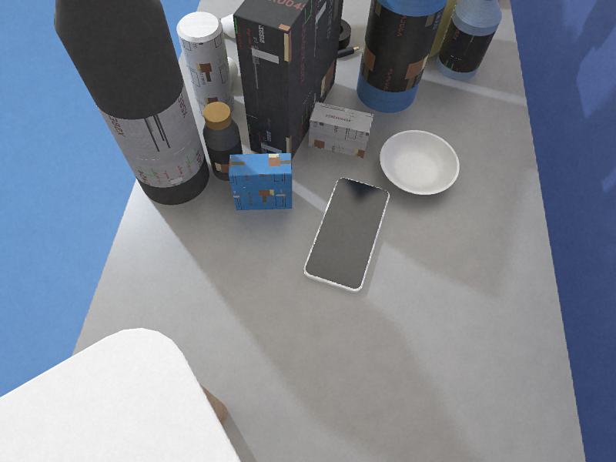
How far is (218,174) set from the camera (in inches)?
22.08

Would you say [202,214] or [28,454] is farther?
[202,214]

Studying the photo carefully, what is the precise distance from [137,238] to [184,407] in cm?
34.3

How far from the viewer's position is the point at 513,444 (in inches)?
17.06

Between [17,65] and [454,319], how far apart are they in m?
1.761

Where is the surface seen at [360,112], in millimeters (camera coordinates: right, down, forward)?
(68, -152, 561)

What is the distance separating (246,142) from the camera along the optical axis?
60.0 centimetres

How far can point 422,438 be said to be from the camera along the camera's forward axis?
433 mm

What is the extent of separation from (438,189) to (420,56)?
0.558 feet

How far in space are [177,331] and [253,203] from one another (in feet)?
0.565

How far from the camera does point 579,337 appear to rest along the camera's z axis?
76.2cm

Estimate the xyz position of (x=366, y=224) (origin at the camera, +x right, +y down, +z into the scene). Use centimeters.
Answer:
(7.2, -0.8, 53.6)

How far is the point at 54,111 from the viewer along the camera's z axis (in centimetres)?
147.4

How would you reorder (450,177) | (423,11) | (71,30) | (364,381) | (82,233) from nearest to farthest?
(71,30)
(364,381)
(423,11)
(450,177)
(82,233)

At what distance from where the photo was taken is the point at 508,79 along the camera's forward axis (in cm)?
67.3

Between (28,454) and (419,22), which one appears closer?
(28,454)

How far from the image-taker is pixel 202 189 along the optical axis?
22.03 inches
